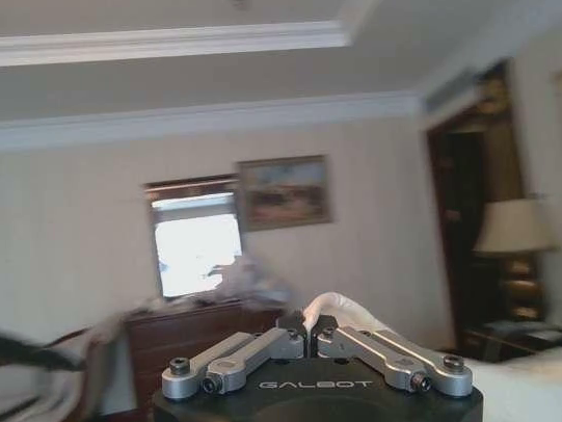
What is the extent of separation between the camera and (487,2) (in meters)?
2.482

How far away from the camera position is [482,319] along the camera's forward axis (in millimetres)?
3487

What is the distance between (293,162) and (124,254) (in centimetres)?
161.7

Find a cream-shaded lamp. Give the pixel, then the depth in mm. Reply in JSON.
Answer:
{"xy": [514, 228], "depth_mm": 2353}

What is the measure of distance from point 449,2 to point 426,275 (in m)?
2.253

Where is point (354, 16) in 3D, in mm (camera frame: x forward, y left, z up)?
(2516, -446, 1176)

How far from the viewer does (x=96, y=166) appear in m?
3.350

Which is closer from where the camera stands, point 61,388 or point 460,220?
point 61,388

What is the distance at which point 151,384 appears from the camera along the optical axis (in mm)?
2784

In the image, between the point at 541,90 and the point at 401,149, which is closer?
the point at 541,90

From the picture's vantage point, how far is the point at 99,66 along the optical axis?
2542mm

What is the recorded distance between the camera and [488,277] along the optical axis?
3539 mm

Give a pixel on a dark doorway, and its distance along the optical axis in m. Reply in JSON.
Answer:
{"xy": [461, 234], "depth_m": 3.620}

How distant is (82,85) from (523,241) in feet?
9.642

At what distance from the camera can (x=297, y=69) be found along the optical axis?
3.019 metres

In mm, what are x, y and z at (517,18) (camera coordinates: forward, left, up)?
(2575, -1472, 1196)

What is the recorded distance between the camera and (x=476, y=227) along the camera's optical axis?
360.9 cm

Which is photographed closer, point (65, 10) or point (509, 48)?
point (65, 10)

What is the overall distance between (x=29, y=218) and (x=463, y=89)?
139.52 inches
